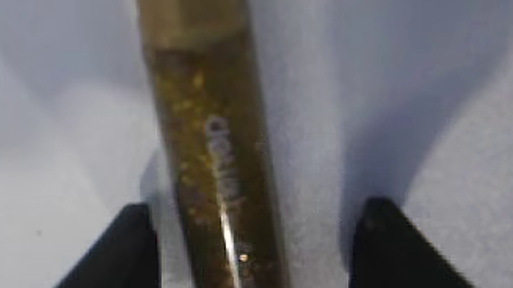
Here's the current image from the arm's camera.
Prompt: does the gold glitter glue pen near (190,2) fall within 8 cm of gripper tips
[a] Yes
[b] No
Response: a

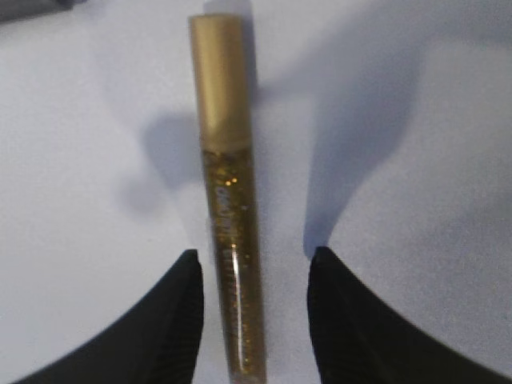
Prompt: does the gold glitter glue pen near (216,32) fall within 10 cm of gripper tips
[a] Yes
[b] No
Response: a

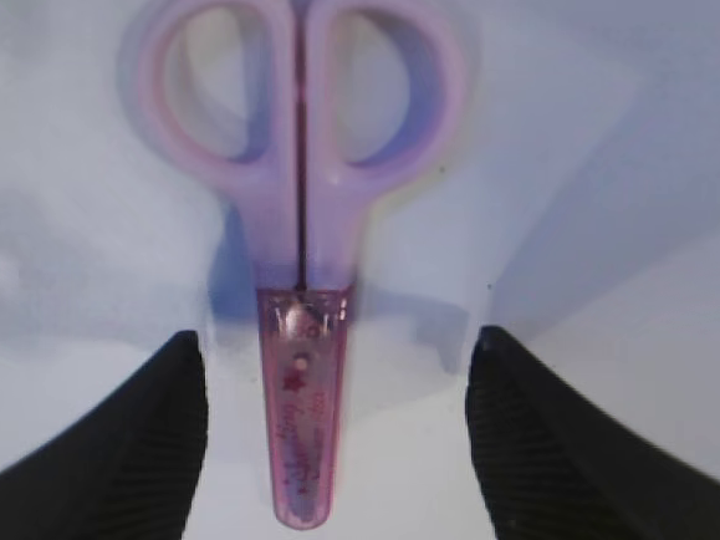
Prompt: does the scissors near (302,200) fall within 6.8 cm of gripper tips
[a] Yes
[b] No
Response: a

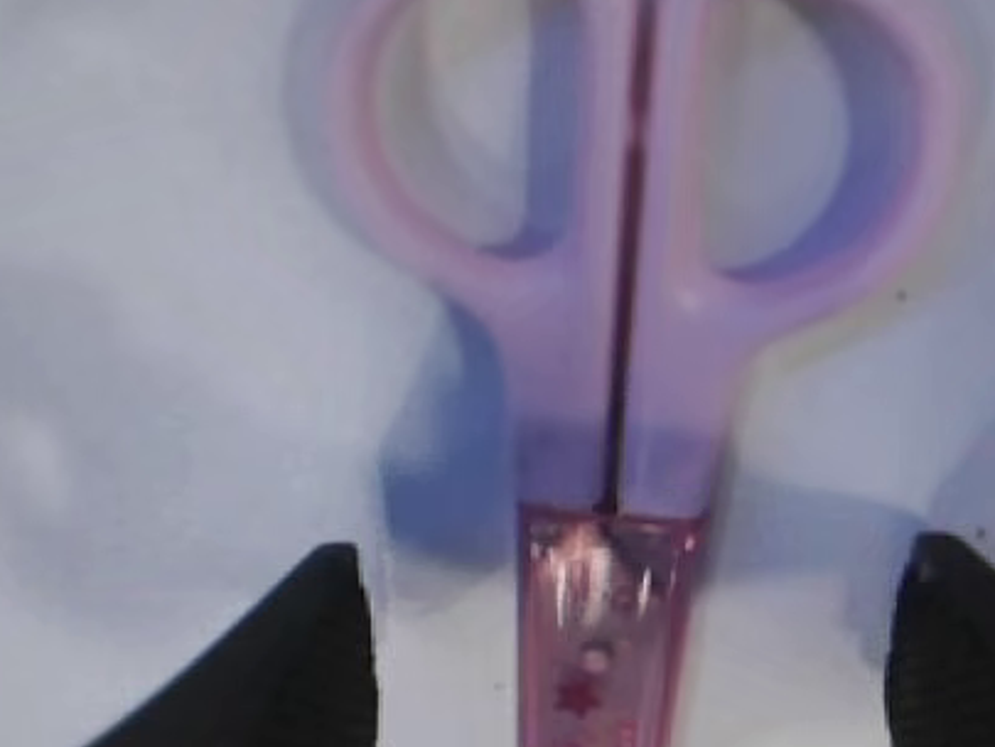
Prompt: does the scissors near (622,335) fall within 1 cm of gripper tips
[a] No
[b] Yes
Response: a

